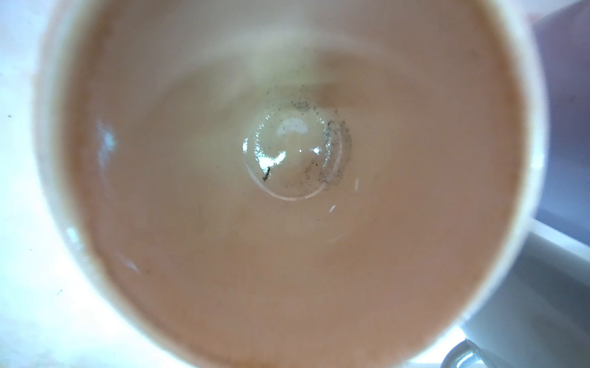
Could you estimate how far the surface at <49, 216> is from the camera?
roughly 0.145 m
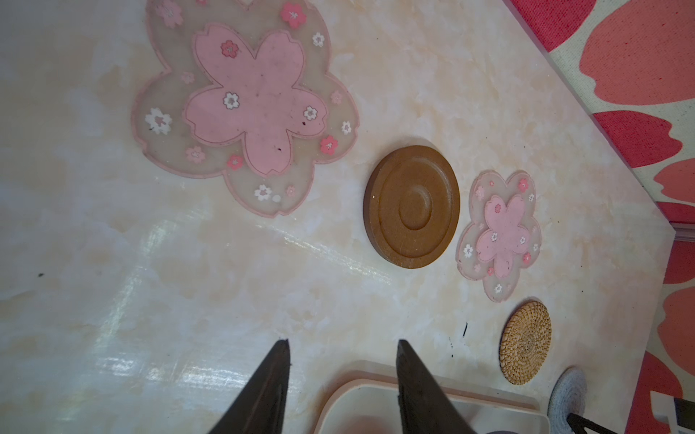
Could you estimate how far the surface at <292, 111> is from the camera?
roughly 0.188 m
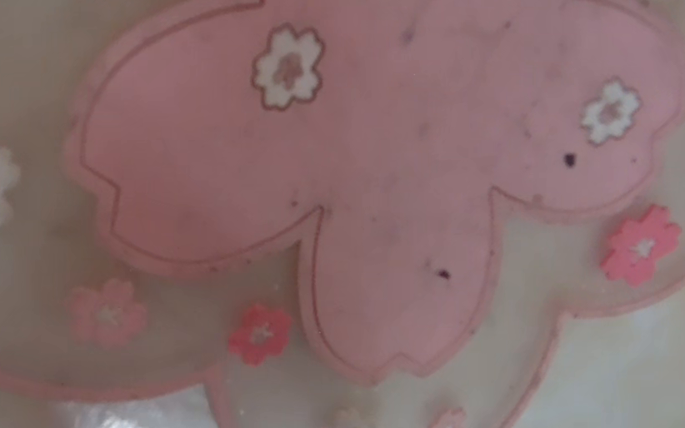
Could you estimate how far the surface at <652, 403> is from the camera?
roughly 0.139 m
